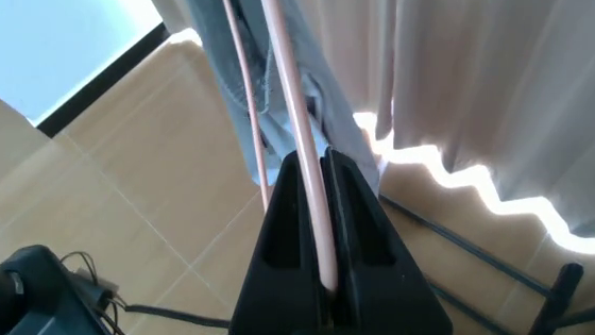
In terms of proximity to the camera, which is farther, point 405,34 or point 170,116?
point 170,116

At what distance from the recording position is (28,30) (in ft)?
4.646

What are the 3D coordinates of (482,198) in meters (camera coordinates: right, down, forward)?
(0.587, 0.098, 1.086)

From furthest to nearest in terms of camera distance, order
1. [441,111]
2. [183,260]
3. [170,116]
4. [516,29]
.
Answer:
[170,116] → [183,260] → [441,111] → [516,29]

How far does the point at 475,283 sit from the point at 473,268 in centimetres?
4.2

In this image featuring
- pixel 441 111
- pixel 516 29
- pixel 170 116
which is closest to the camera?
pixel 516 29

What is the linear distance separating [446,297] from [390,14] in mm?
771

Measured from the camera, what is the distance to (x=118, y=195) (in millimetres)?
1429

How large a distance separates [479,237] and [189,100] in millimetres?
1287

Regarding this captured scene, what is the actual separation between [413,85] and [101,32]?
58.16 inches

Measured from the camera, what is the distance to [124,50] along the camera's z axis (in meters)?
1.737

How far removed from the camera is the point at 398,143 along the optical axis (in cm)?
116.6

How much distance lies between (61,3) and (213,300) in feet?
4.540

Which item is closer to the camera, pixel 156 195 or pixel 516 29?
pixel 516 29

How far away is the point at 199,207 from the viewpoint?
1305 mm

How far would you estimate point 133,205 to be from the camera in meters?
1.383

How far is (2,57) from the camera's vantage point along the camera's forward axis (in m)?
1.407

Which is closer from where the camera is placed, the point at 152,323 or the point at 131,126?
the point at 152,323

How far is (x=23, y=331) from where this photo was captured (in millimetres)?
412

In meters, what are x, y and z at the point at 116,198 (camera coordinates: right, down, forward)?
(-0.756, 0.129, 1.422)

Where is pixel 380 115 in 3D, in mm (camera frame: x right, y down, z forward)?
(260, -161, 1072)

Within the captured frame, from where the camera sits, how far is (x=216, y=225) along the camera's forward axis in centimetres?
125.2

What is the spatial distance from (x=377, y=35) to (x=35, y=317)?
82.1 cm
